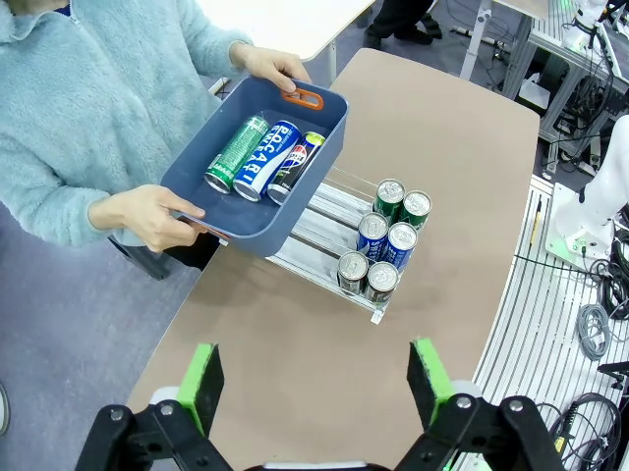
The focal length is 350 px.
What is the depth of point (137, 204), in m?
0.441
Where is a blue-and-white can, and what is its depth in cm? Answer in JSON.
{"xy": [403, 235], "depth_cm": 58.5}
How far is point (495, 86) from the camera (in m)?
2.104
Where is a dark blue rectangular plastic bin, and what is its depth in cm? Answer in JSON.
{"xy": [267, 235], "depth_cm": 48.9}
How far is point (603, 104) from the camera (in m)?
1.396
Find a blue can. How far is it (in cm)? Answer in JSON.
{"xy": [252, 181], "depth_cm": 54.3}
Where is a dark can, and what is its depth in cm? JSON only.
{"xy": [352, 264], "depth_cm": 58.9}
